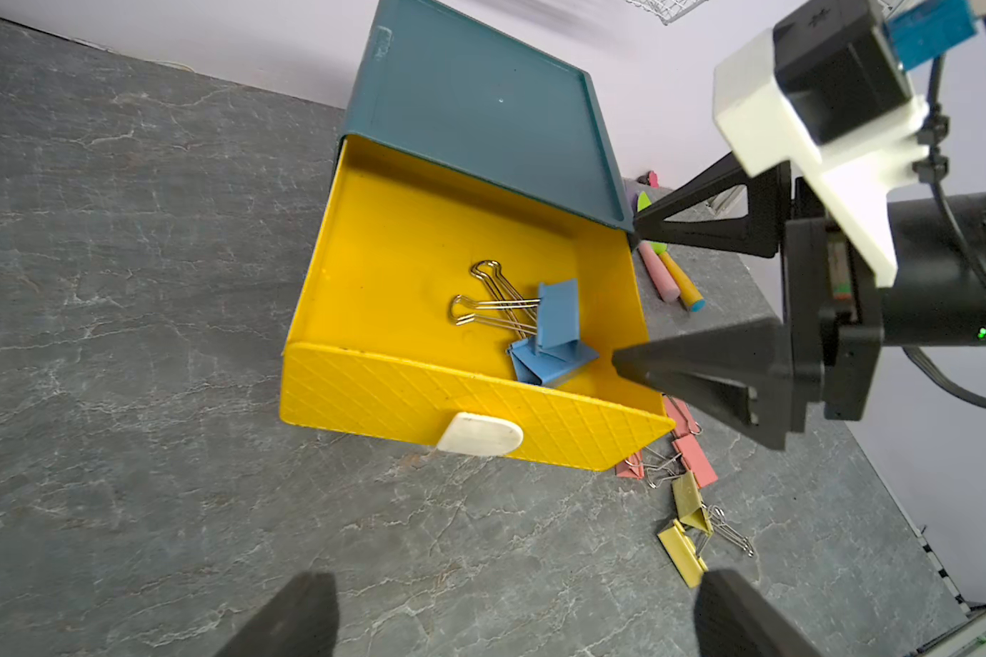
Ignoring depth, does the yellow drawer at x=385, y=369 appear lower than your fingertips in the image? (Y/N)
N
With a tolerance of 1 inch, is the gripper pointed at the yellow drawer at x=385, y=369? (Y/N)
N
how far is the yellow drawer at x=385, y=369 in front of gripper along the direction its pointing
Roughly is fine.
4 inches
